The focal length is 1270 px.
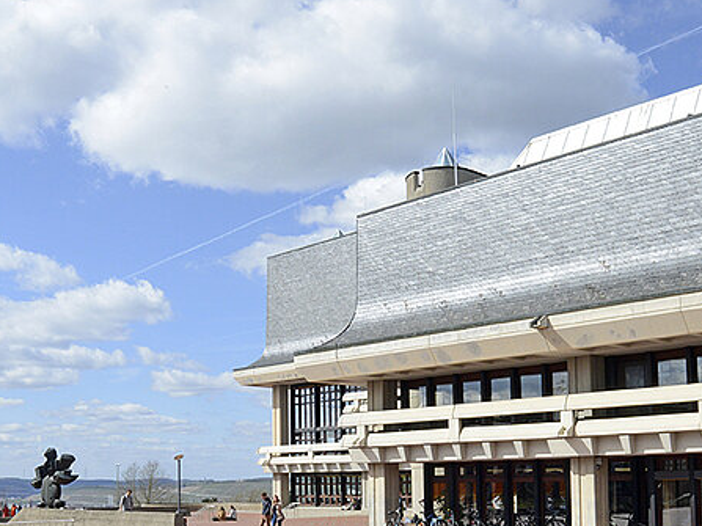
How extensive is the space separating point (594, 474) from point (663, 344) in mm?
3892

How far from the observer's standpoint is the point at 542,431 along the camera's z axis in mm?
32772

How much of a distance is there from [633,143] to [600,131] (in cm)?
881

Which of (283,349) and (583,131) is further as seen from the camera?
(283,349)

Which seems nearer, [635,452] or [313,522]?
[635,452]

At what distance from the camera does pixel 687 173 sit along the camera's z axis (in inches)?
1226

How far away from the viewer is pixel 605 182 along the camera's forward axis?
109 ft

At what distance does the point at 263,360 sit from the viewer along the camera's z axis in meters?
65.9

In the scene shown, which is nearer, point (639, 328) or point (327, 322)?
point (639, 328)

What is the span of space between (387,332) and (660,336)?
425 inches

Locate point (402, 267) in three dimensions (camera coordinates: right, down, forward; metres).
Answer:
(1.61, 0.15, 39.29)

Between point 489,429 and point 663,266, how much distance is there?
7.03m

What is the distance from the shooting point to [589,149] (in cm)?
3392

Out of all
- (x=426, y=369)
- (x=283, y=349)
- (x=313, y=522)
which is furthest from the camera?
(x=283, y=349)

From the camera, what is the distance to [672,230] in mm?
31087

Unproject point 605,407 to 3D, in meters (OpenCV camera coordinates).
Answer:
(6.33, 3.59, 31.42)

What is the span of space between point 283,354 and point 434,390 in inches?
1073

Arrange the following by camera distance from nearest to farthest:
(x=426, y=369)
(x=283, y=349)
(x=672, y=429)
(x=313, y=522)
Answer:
(x=672, y=429) → (x=426, y=369) → (x=313, y=522) → (x=283, y=349)

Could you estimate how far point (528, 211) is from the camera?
35.3 meters

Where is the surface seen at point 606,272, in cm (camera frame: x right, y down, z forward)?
(653, 24, 3224)

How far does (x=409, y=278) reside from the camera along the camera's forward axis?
128 feet

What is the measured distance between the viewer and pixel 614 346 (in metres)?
31.3

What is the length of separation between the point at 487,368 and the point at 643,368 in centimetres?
540
